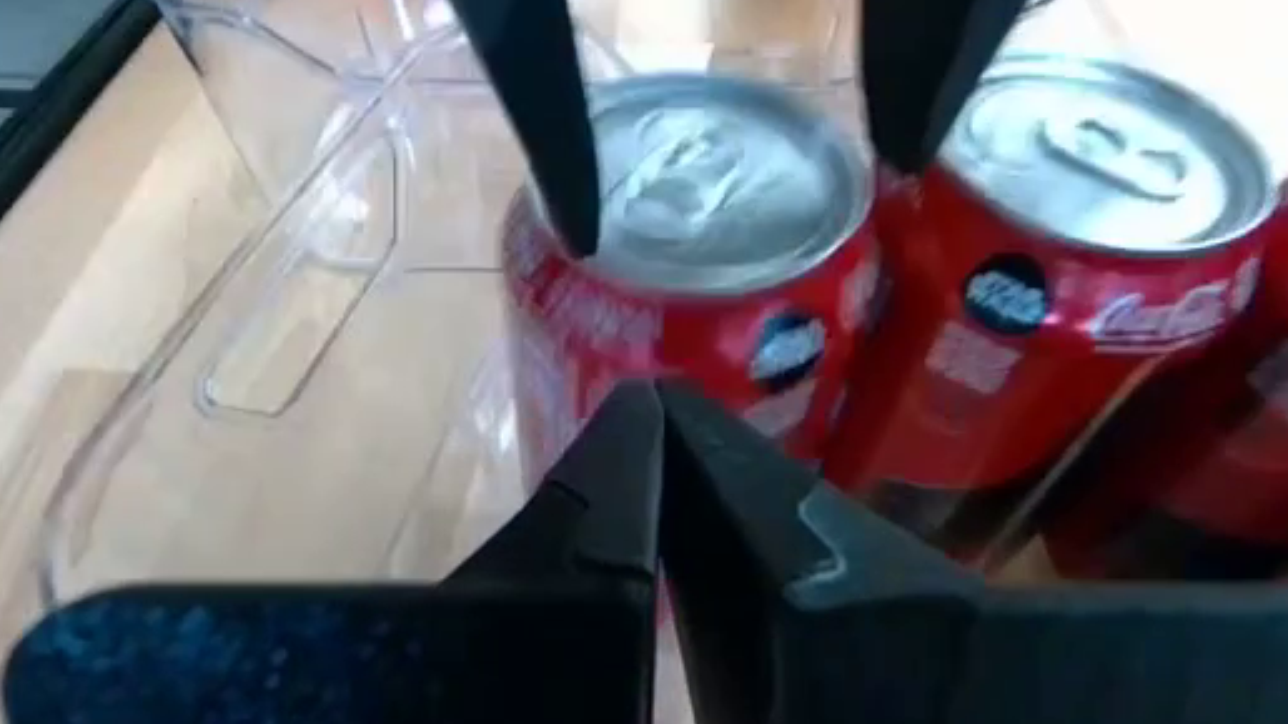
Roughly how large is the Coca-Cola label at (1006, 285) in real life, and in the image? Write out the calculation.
Physical size ~ 1.3 cm
Endpoints: (1006, 254), (1006, 334)
Size in the image = 334 - 254 = 80 px
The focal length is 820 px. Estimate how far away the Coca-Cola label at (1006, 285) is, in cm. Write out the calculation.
Distance from the camera = focal length * physical size / size in the image = 820 * 1.3 / 80 = 13.3 cm
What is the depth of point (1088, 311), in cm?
13.1
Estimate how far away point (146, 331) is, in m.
0.281
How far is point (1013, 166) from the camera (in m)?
0.139
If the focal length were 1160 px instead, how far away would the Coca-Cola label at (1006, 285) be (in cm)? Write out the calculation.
Distance from the camera = focal length * physical size / size in the image = 1160 * 1.3 / 80 = 18.9 cm
